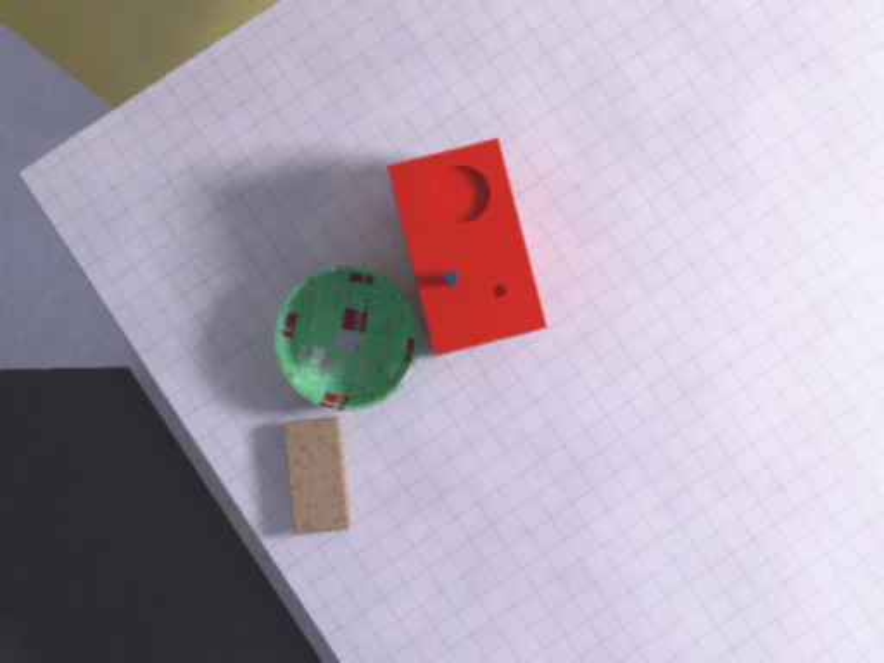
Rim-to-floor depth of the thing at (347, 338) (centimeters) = 2.8
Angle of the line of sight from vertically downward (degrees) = 2
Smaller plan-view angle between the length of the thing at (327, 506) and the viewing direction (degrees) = 1
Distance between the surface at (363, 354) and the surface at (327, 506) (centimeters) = 10.9
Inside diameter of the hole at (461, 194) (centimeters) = 3.7
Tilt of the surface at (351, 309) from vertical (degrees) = 90
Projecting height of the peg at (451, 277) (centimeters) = 1.2
